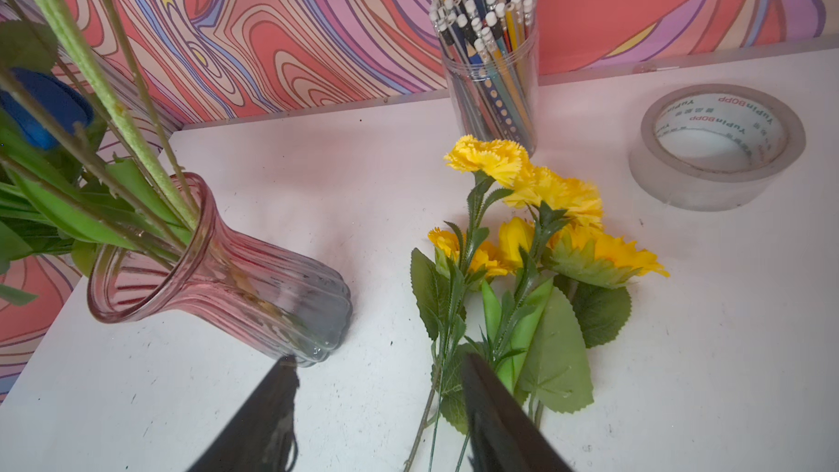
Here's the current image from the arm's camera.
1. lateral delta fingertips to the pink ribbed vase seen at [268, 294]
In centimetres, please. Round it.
left by 10
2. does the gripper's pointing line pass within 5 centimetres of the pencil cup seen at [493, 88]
no
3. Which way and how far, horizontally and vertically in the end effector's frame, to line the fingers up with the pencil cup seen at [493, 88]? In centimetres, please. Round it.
right by 10; up by 4
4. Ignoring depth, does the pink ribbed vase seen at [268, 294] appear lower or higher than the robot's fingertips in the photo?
higher
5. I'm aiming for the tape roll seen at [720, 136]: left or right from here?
right
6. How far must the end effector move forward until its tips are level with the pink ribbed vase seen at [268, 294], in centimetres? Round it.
14
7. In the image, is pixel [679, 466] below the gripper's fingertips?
yes
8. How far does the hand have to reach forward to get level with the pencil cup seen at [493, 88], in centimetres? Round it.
23
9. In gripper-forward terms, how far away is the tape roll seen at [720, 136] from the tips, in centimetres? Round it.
23
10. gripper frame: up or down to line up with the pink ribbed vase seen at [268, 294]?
down
